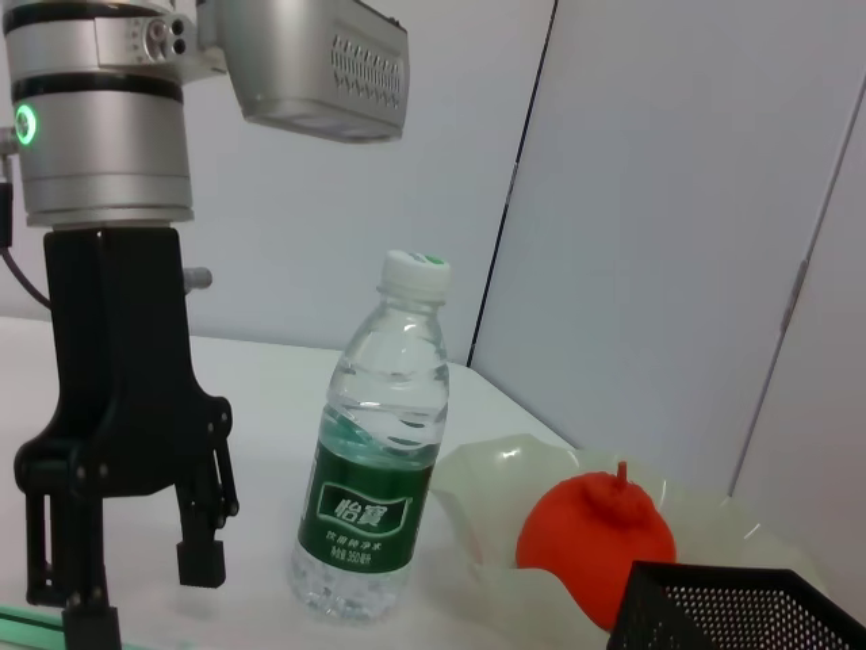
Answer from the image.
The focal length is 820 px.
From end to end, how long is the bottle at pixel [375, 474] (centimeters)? I'd guess 18.0 centimeters.
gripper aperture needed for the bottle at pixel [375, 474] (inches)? Probably around 2.3 inches.
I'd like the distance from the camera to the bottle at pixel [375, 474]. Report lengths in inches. Looks like 15.0 inches.
